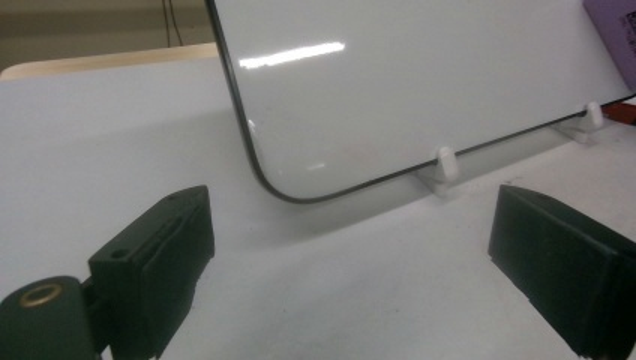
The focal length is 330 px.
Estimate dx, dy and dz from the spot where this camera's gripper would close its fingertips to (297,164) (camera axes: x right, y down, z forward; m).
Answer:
(-0.021, -0.015, 0.068)

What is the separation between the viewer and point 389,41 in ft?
0.657

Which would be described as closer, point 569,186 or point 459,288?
point 459,288

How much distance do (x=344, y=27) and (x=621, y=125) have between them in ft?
1.033

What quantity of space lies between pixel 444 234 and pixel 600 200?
0.133 meters

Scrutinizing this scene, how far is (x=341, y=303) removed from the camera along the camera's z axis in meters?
0.168

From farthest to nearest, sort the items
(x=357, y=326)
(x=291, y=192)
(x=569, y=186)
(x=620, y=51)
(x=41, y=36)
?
1. (x=41, y=36)
2. (x=620, y=51)
3. (x=569, y=186)
4. (x=291, y=192)
5. (x=357, y=326)

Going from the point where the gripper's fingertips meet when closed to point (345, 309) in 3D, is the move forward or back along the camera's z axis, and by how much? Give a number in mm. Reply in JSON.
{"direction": "forward", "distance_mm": 53}

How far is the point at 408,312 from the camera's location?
0.166 m

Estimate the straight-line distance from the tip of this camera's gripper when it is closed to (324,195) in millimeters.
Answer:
75

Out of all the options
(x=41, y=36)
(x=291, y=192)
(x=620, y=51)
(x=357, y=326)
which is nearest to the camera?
(x=357, y=326)

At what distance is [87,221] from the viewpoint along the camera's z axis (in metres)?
0.196

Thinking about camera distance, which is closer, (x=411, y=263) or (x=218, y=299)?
(x=218, y=299)

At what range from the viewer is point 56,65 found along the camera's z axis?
1.253 ft

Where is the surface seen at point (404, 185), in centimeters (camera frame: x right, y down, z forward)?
(6.3, 0.4, 23.5)

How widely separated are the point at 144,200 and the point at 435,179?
195 millimetres

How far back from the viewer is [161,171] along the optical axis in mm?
232

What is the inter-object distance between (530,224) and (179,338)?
0.150 meters

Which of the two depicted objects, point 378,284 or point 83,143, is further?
point 83,143

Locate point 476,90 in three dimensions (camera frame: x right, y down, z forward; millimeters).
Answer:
(113, -62, 228)

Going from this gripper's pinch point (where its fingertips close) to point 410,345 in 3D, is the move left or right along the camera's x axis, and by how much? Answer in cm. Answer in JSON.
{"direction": "right", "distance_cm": 3.4}

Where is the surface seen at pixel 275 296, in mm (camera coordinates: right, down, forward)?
(-21, 61, 168)

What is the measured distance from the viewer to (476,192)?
0.235 m

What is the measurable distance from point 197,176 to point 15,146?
142 mm

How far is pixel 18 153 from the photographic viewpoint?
0.771 ft

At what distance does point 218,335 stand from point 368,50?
17.5cm

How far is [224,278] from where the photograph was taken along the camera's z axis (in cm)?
17.4
